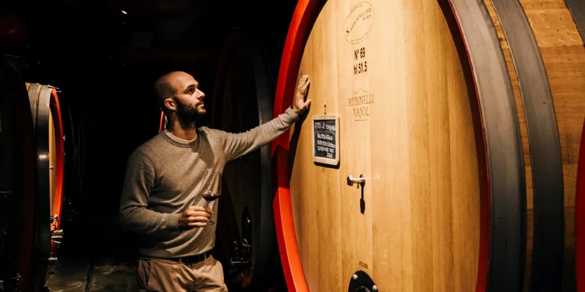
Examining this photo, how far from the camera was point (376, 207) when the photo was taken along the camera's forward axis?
4.58 ft

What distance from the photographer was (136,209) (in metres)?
2.27

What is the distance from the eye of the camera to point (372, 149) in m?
1.41

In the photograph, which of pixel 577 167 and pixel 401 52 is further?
pixel 401 52

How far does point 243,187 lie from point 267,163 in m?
0.60

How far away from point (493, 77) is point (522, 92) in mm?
55

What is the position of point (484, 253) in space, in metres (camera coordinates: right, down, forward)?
(0.35, 0.20, 0.92)

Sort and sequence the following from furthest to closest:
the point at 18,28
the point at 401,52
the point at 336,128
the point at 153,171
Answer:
the point at 18,28 > the point at 153,171 > the point at 336,128 > the point at 401,52

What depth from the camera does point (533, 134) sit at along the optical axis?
2.83 ft

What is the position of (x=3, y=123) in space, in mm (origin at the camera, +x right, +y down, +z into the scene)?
(-1497, -117, 2598)

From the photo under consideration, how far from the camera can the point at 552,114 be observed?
868 millimetres

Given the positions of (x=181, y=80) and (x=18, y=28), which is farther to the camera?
(x=18, y=28)

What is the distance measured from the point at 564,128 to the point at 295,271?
1.29 m

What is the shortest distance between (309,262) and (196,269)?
0.74 metres

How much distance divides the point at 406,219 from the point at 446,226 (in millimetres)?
158

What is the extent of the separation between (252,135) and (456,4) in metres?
1.41

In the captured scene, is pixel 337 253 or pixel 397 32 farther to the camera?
pixel 337 253

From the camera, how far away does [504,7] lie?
93 cm

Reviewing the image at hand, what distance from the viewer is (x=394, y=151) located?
4.21ft

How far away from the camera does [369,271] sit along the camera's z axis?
4.77ft

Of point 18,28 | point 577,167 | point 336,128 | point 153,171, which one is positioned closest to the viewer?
point 577,167

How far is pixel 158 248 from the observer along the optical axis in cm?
237

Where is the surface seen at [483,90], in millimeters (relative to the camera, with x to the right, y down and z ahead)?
(334, -98, 879)
